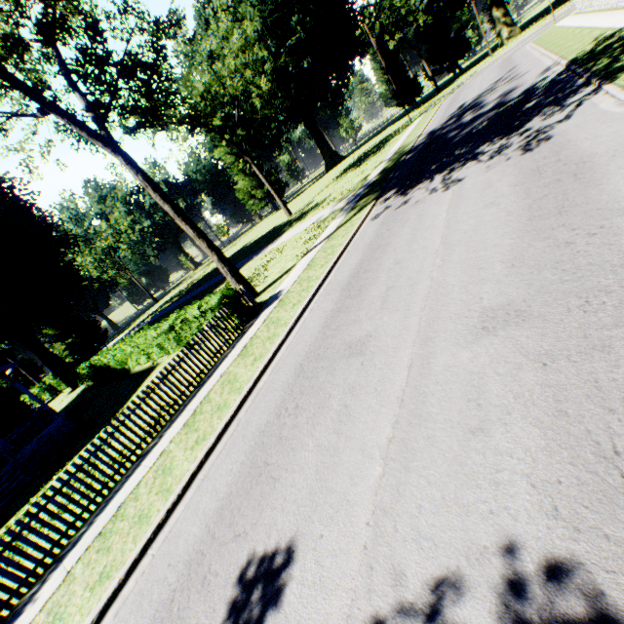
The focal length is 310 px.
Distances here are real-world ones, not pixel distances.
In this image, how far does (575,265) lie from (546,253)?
2.18 ft

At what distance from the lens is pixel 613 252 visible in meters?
4.52

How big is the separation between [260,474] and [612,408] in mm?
4820

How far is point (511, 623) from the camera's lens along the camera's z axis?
7.73 feet

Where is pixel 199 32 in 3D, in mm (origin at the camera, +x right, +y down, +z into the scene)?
(-18182, -45101, 50375)

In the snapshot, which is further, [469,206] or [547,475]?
[469,206]

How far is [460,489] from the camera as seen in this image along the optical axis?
10.8 ft

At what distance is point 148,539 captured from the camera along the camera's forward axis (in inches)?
223

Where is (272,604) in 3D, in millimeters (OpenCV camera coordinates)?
(-446, 3307, 3521)

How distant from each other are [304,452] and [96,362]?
78.8 ft

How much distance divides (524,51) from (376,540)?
4211 cm

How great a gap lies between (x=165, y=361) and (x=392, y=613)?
16714mm

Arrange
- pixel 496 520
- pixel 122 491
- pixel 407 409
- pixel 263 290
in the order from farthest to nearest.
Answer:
pixel 263 290, pixel 122 491, pixel 407 409, pixel 496 520

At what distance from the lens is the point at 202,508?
5.58m

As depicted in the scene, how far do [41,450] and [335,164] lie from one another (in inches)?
2621

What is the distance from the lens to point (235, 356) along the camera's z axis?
10531 millimetres

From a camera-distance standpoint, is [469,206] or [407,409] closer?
[407,409]

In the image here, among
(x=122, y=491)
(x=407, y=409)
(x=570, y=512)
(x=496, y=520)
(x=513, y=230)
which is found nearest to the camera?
(x=570, y=512)

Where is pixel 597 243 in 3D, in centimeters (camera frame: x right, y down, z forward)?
(443, -107, 484)

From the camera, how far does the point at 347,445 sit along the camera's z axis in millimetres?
4691

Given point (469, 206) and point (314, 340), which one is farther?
point (469, 206)

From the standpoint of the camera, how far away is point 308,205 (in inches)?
1475

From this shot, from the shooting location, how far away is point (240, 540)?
450 centimetres
